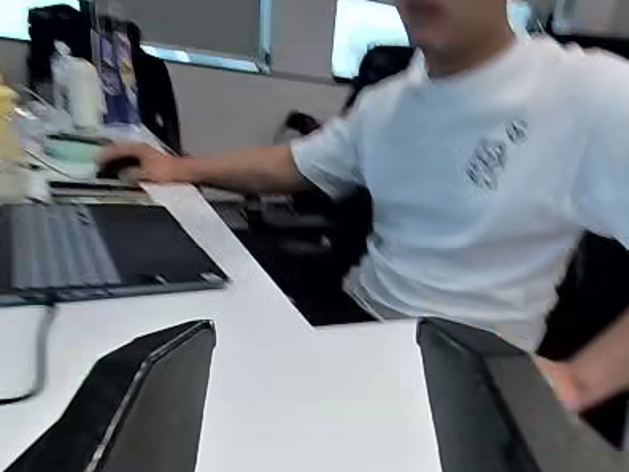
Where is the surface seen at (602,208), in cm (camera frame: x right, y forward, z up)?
(35.9, 60.6, 3.2)

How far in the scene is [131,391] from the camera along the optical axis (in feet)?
0.22

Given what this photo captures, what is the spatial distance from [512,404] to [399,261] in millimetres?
742

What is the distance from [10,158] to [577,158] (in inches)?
31.68

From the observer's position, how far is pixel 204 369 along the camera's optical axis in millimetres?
95

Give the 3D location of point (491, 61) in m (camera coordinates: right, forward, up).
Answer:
(0.237, 0.679, 0.230)

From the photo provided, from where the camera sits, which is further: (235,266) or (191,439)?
(235,266)

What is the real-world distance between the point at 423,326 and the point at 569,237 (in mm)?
672

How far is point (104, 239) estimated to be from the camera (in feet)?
2.06

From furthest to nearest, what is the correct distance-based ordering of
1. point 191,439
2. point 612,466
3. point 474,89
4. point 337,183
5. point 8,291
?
point 337,183
point 474,89
point 8,291
point 191,439
point 612,466

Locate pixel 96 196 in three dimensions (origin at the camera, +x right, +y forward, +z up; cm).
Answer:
(-35.6, 80.9, 6.2)

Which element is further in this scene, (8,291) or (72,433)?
(8,291)

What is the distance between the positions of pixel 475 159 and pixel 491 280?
0.18 m

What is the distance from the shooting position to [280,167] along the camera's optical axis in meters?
0.99

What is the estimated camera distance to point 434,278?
2.455 feet

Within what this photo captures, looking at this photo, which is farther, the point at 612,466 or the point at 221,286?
the point at 221,286

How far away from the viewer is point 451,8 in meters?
0.63

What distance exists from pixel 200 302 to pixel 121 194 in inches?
16.09

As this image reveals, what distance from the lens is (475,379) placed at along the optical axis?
0.07 metres

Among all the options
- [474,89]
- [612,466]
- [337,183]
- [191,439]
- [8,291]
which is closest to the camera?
[612,466]

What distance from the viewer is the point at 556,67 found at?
0.65 m

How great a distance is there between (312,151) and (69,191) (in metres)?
0.43

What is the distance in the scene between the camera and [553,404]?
6.2 cm
